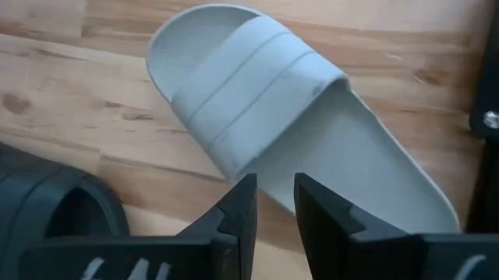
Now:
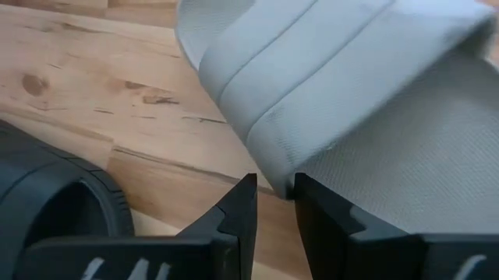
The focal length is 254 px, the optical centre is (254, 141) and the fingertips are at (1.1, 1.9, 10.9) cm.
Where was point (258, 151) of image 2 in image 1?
[217, 160]
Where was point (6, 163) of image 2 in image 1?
[17, 178]
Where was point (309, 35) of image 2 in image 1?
[242, 84]
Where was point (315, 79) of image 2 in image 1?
[247, 113]
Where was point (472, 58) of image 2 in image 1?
[344, 91]
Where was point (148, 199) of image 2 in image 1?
[134, 194]
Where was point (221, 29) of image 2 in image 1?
[182, 70]
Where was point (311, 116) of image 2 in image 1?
[246, 136]
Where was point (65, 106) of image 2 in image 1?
[50, 123]
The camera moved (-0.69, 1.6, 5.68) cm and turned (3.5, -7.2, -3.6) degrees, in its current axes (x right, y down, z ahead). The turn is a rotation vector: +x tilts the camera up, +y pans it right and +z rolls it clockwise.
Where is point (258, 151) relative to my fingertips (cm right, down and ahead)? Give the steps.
Match in image 1: (217, 160)
Lens distortion: small
Without the rotation = (217, 160) rotated by (-3.5, 7.2, 3.6) degrees = (247, 174)
Shift in y = 174 - 151 = 23 px
Pixels from centre = 174 - 141 = 33 px
Depth = (focal length · move down - pixels from centre · move ahead) / shift = (254 · 1.6 - 33 · 5.68) / 23 = (406.4 - 187.44) / 23 = 218.96 / 23 = 9.5 cm
Right of the camera = (x - centre x) · depth / focal length = (258 - 254) · 9.5 / 254 = 0.1 cm
Down from the camera = (y - centre y) · depth / focal length = (151 - 141) · 9.5 / 254 = 0.4 cm
From the fingertips = (right, down, depth) - fingertips = (0.1, 0.4, 9.5) - (1.1, 1.9, 10.9) = (-1.0, -1.5, -1.4) cm
Between the fingers? no
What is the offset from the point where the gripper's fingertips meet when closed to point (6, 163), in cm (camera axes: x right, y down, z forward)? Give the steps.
Match in image 1: (17, 178)
Lens distortion: small
Without the rotation = (17, 178) rotated by (-3.5, 7.2, 3.6) degrees = (67, 177)
Shift in x = 67 - 6 = 61 px
Pixels from centre = 67 - 254 = -187 px
Depth = (focal length · move right - pixels from centre · move ahead) / shift = (254 · (-0.69) - (-187) · 5.68) / 61 = (-175.26 - (-1062.16)) / 61 = 886.9 / 61 = 14.5 cm
Right of the camera = (x - centre x) · depth / focal length = (6 - 254) · 14.5 / 254 = -14.2 cm
Down from the camera = (y - centre y) · depth / focal length = (163 - 141) · 14.5 / 254 = 1.3 cm
From the fingertips = (right, down, depth) - fingertips = (-14.2, 1.3, 14.5) - (1.1, 1.9, 10.9) = (-15.3, -0.6, 3.6) cm
Between the fingers? no
